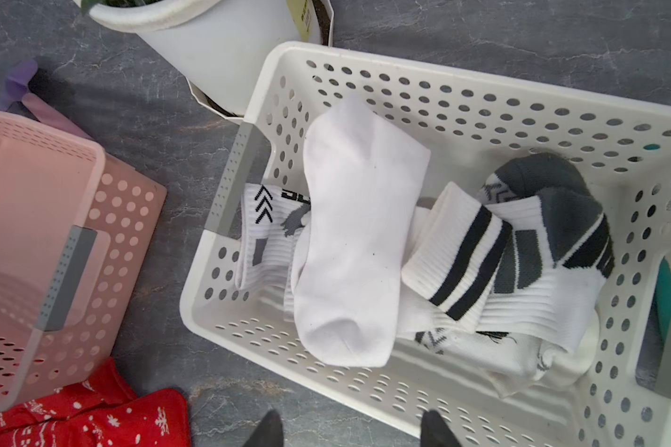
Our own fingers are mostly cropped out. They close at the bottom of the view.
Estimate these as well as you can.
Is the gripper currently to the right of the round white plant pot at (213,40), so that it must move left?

Yes

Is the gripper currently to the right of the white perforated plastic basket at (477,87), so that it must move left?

No

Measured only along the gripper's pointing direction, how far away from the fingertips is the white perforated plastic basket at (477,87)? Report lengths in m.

0.16 metres

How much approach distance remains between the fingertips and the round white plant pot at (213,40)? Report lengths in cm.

19 centimetres

